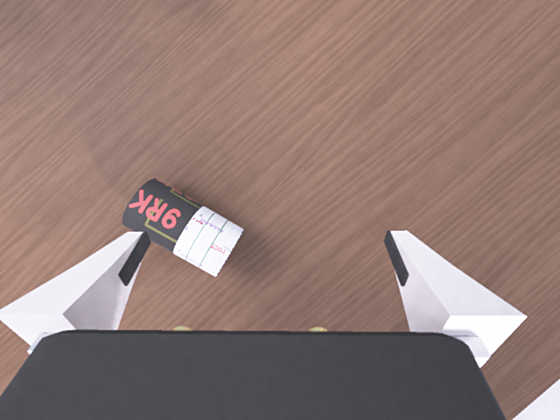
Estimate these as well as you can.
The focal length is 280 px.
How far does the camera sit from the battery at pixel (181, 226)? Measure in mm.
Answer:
153 millimetres.
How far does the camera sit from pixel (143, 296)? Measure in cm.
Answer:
18.8 centimetres.
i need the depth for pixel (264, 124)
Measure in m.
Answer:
0.182 metres.
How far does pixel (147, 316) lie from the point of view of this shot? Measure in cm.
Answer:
18.9 centimetres.
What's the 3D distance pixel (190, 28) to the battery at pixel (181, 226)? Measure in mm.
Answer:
125 millimetres.
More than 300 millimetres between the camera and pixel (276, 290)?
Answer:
No.
